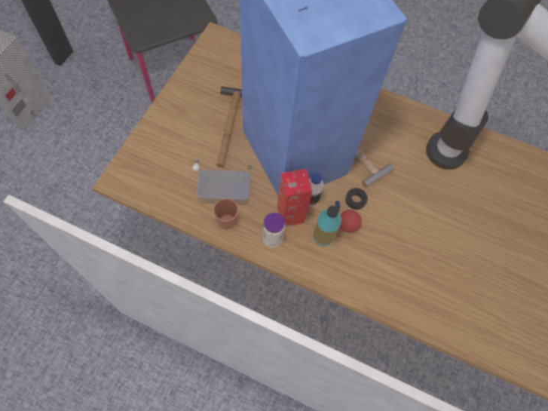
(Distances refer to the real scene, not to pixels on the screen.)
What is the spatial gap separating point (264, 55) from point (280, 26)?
0.15 metres

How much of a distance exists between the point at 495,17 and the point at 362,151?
1.905 feet

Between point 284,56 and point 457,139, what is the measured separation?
681mm

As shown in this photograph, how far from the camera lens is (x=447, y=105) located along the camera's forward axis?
275.5 centimetres

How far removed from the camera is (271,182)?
4.849ft

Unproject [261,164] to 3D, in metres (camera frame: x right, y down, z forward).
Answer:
(-0.037, -0.129, 1.500)

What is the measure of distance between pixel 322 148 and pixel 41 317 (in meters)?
1.60

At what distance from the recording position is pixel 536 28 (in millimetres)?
1090

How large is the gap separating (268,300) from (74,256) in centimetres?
105.8

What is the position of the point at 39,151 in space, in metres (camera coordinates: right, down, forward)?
(-1.224, -0.284, 2.511)

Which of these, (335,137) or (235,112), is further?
(235,112)

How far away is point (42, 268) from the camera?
224.3cm

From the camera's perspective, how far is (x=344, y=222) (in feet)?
4.55

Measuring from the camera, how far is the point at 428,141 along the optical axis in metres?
1.55

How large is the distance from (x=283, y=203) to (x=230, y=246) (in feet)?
0.68

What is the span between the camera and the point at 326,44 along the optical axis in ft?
3.02

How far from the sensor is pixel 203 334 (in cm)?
156.1

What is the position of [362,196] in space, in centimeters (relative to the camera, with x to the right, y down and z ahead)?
(26.7, -2.7, 146.3)

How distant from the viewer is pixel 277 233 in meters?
1.30
